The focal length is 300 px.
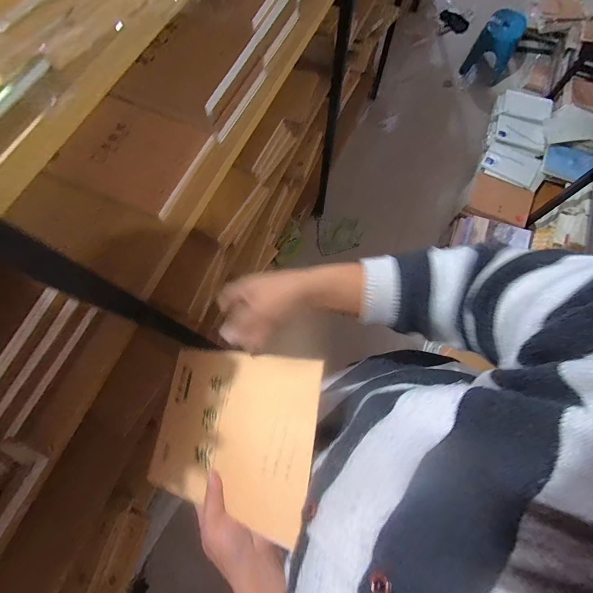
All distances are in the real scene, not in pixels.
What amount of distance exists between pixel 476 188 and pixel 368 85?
2.706ft

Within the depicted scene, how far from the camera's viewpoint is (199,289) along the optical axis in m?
0.664

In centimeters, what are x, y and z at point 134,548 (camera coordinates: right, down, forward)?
(-41.1, 63.8, 75.7)

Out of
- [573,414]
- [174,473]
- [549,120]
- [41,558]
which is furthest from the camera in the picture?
[549,120]

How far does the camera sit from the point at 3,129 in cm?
22.5

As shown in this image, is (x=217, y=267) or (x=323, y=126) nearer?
(x=217, y=267)

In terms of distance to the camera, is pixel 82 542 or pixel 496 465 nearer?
pixel 496 465

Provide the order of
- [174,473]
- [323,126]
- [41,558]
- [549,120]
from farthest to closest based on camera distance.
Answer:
[549,120], [323,126], [41,558], [174,473]

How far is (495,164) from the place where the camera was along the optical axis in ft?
4.483

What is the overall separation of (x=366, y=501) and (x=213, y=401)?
24.3 centimetres

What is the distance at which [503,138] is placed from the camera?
1.437m

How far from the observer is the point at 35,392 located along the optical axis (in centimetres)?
37.4

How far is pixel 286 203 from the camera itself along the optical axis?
1029 millimetres

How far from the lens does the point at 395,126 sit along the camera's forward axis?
174.5cm

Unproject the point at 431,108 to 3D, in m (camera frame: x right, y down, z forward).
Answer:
(0.752, -1.046, 1.661)

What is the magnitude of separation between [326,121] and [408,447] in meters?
1.034

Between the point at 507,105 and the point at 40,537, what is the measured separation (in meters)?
2.275

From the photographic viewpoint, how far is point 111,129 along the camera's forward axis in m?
0.516

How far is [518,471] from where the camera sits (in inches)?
6.45

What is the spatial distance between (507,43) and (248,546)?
2352 mm

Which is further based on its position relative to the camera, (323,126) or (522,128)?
(522,128)

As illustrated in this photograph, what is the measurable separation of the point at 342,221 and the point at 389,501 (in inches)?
54.75

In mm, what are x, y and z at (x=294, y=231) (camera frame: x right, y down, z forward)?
(-11, -292, 1337)
